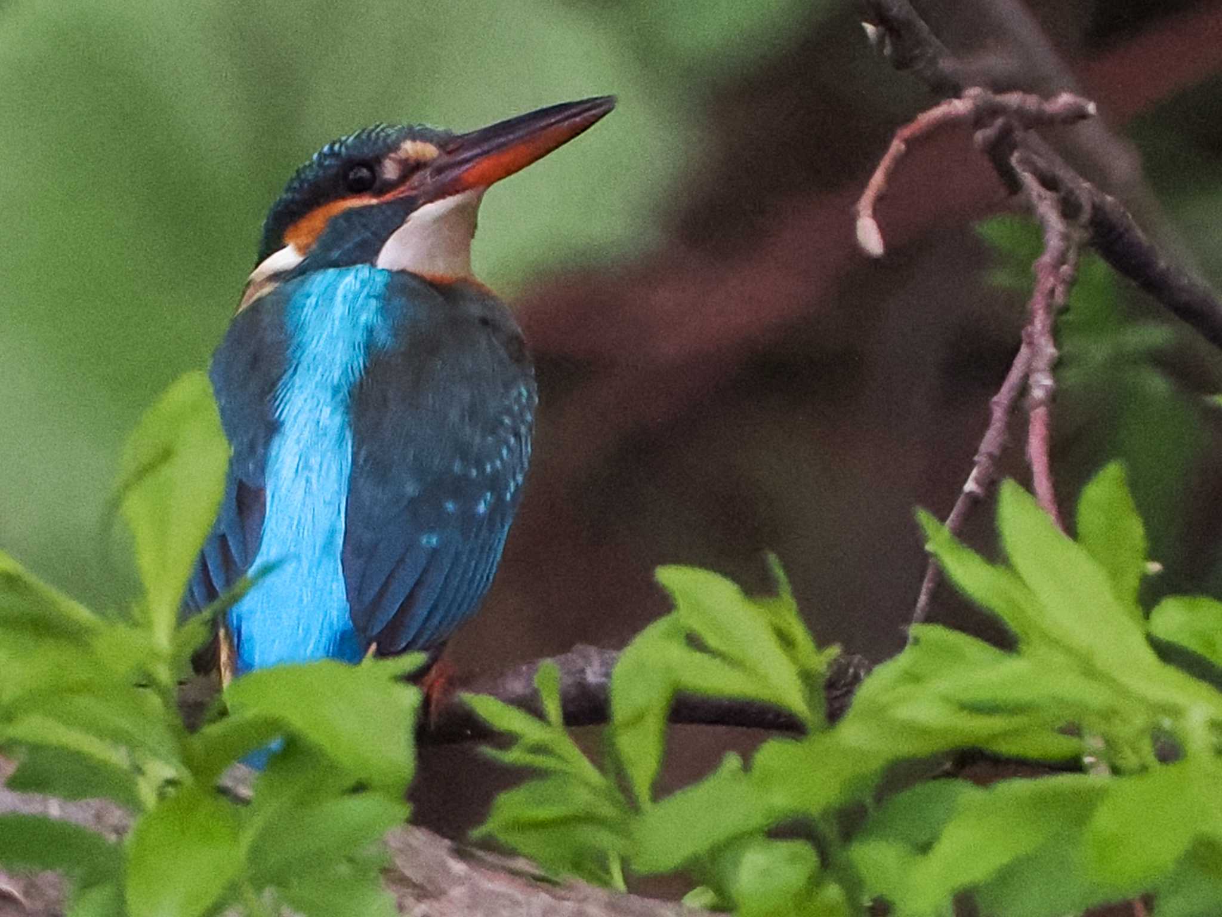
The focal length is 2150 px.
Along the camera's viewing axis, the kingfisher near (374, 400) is 0.478m out.
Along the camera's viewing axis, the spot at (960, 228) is 0.531m out.
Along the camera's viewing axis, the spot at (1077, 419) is 0.515m out.
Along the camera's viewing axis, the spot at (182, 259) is 0.531m out.
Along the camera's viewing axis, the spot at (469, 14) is 0.524m out.
